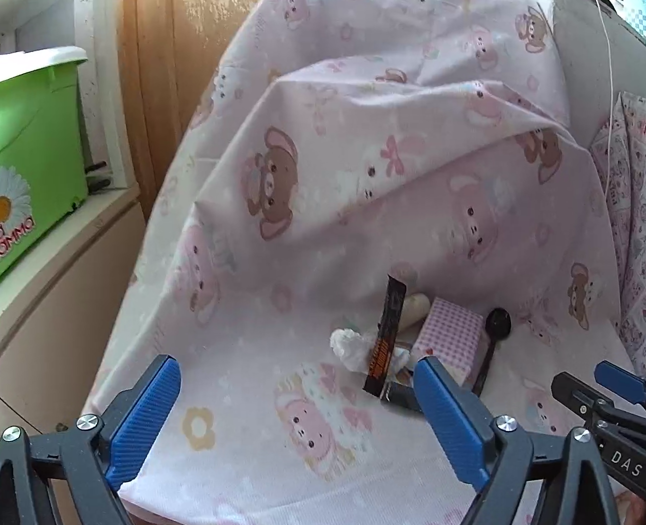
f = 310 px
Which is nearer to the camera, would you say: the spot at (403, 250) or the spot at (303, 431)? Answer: The spot at (303, 431).
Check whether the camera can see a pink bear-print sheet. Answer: Yes.
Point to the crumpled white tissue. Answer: (348, 346)
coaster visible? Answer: No.
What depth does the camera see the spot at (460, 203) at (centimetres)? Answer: 23.5 cm.
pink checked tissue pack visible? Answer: Yes.
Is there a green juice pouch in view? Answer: No.
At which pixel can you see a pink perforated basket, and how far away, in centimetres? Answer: I'd need a view that shows the pink perforated basket, and this one doesn't.
